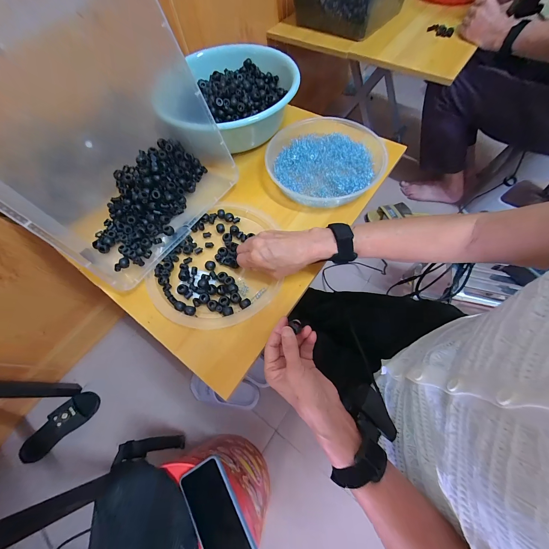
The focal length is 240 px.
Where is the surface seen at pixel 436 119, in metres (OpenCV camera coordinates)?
(0.544, -0.521, 0.811)

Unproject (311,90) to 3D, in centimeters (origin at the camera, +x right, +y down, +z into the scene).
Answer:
(16.8, -82.6, 108.3)

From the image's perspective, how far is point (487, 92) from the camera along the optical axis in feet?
2.367

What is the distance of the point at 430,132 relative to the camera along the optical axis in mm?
843

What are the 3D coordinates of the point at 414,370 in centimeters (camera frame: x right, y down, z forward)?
(18.5, 12.7, 31.9)

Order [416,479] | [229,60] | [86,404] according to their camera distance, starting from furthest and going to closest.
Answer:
[86,404]
[229,60]
[416,479]

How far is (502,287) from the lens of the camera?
21.32 inches

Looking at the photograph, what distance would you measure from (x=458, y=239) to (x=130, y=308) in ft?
1.578

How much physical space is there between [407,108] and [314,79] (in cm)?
48.6

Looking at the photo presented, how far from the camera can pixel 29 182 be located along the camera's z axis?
36.6 centimetres

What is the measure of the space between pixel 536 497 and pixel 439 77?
0.844 meters

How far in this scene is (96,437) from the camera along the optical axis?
75.8cm

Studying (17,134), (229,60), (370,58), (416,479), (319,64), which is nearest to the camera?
(416,479)

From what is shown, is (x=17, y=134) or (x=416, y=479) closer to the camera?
(x=416, y=479)

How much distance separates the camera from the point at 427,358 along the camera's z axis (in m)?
0.319

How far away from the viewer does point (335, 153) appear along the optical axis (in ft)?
1.638

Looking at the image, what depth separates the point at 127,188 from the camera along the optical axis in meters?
0.440

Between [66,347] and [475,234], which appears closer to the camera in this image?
[475,234]

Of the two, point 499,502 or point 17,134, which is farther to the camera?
point 17,134

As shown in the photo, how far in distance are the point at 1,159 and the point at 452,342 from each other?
0.667m

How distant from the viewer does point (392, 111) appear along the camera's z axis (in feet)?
3.847

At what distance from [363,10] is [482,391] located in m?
0.946
